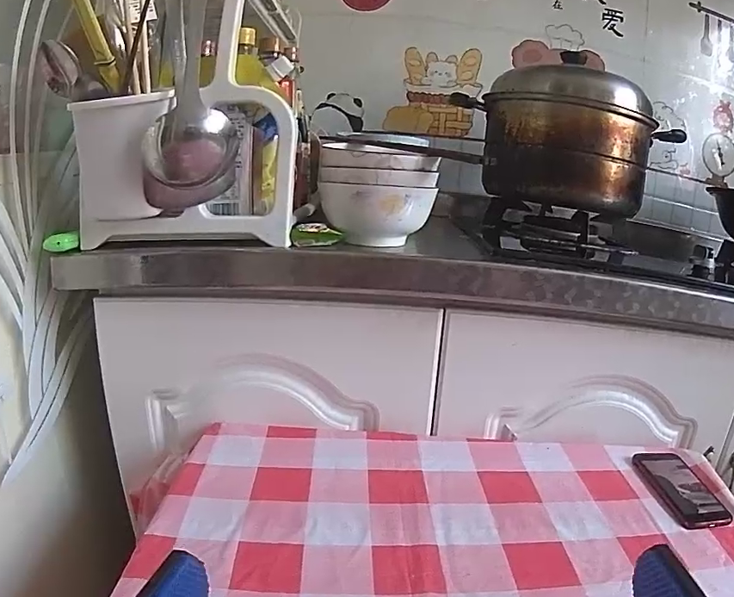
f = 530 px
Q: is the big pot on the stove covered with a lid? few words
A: Yes, it's covered.
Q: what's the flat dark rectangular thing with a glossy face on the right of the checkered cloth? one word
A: Phone
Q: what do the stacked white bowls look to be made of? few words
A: Ceramic or porcelain
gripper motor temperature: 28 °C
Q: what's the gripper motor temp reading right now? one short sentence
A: The gripper motor is at 28 °C.
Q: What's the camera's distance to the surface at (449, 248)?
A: 57.2 cm.
